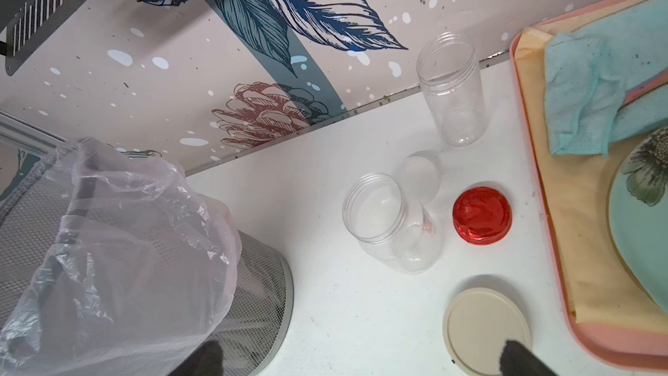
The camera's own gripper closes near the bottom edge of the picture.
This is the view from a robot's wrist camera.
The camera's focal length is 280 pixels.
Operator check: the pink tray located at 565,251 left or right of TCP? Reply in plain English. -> Looks like right.
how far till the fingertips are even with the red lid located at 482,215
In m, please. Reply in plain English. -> The red lid located at 482,215: 0.218 metres.
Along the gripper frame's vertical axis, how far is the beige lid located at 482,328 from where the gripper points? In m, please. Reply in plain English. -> The TCP, moving up or down in the tool frame to center on the beige lid located at 482,328, needs to go 0.151 metres down.
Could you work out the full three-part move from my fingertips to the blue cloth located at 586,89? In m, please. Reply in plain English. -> About 0.252 metres to the right, 0.045 metres up and 0.270 metres forward.
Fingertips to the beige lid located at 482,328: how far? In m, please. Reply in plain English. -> Roughly 0.237 metres.
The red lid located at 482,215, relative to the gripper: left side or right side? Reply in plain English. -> It's right for the red lid located at 482,215.
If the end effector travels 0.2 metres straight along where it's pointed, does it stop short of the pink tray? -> No.
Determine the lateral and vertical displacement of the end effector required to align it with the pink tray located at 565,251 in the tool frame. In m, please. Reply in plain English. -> The sideways and vertical offset from the gripper's axis to the pink tray located at 565,251 is 0.194 metres to the right and 0.076 metres down.
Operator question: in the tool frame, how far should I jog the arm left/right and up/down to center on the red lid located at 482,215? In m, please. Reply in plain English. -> The alignment correction needed for the red lid located at 482,215 in the gripper's own frame is 0.139 metres to the right and 0.076 metres down.
